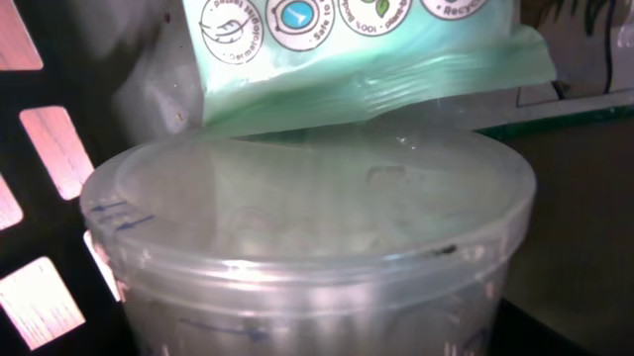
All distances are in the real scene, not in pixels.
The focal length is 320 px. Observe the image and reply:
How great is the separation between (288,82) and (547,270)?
4.18 inches

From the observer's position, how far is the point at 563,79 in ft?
0.292

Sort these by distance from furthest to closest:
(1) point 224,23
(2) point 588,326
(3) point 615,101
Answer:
(2) point 588,326 > (3) point 615,101 > (1) point 224,23

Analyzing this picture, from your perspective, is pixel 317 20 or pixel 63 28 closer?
pixel 317 20

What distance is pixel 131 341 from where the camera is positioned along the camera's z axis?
6.7 centimetres

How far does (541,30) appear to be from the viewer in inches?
3.33

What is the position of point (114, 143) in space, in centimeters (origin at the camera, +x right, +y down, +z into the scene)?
(-6.6, -1.1, 10.3)

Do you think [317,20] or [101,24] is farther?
[101,24]

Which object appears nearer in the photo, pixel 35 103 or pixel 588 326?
pixel 35 103

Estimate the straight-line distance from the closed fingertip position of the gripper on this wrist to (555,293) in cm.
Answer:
8.5

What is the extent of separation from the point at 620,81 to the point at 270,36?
9.6 centimetres

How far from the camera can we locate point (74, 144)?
9.2 cm

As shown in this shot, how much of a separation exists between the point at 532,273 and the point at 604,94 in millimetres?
60

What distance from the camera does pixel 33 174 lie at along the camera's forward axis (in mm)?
81

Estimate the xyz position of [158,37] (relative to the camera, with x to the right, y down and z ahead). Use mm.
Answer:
(-50, -44, 99)

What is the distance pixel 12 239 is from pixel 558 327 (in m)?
0.168

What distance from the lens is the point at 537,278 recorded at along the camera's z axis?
0.362ft

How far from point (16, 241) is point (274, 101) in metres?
0.070

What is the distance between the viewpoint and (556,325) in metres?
0.114

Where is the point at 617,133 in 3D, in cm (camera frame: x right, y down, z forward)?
(8.7, -1.3, 9.3)

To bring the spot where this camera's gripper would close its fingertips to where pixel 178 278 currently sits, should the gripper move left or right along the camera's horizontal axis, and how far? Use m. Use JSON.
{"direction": "left", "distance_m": 0.025}

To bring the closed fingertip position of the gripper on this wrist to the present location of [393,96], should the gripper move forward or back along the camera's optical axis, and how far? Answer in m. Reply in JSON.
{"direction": "back", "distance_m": 0.018}

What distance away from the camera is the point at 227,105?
0.080 m

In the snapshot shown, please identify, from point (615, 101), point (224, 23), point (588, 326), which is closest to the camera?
point (224, 23)

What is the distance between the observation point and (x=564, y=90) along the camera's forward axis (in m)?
0.090

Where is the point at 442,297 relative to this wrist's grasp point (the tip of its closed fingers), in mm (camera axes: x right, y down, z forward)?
(25, -11, -33)

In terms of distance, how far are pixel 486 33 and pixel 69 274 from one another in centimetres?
12.1
